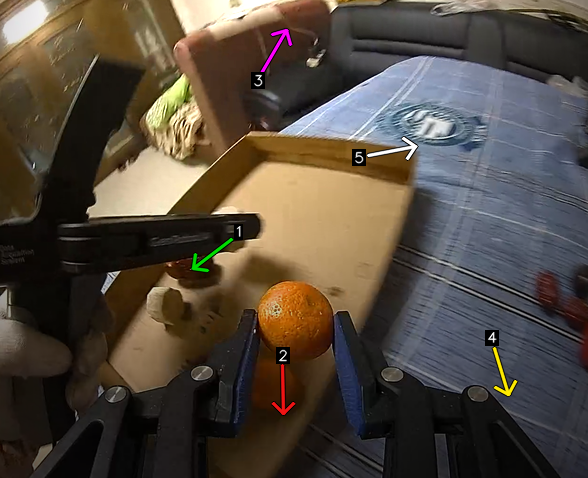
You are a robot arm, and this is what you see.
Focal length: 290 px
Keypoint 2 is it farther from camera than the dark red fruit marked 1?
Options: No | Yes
No
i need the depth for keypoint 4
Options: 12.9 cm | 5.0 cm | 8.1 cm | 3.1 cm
12.9 cm
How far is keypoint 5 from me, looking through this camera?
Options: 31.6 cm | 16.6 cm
31.6 cm
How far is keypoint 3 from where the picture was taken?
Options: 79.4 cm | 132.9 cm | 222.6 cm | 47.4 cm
132.9 cm
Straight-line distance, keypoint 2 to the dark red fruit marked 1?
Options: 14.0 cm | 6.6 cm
14.0 cm
